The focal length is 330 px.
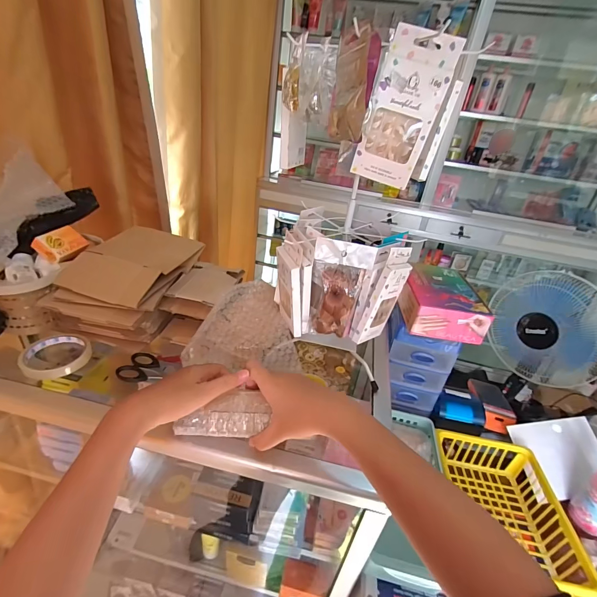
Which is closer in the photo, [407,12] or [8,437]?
[8,437]

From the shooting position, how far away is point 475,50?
1506mm

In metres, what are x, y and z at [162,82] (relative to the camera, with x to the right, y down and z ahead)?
(-0.429, -0.682, 1.040)

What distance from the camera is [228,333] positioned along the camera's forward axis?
51.6cm

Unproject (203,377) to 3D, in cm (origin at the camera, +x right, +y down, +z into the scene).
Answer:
(-11.7, 9.8, 40.8)

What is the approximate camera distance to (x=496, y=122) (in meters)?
1.657

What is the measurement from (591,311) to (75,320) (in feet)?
4.728

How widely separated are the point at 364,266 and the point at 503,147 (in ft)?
5.667

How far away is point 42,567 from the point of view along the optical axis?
0.252 meters

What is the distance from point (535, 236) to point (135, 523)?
1.970m

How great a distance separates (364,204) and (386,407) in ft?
4.802

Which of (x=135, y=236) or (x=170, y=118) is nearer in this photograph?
(x=135, y=236)

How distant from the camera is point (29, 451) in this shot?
24.72 inches

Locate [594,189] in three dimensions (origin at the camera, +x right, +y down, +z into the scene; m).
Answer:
(1.648, -0.609, 1.833)

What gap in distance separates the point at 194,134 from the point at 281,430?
1.095 metres

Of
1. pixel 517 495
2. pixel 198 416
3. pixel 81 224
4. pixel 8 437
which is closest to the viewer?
pixel 198 416

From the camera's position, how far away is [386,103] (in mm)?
348

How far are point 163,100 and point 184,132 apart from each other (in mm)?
107

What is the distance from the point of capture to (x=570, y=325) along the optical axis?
1172 mm

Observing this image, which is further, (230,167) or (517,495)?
(230,167)

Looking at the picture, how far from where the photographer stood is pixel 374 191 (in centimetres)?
189.3

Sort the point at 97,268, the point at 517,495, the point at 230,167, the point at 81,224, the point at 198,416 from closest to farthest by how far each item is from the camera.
the point at 198,416
the point at 97,268
the point at 517,495
the point at 81,224
the point at 230,167

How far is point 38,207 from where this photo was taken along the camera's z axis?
0.633 meters
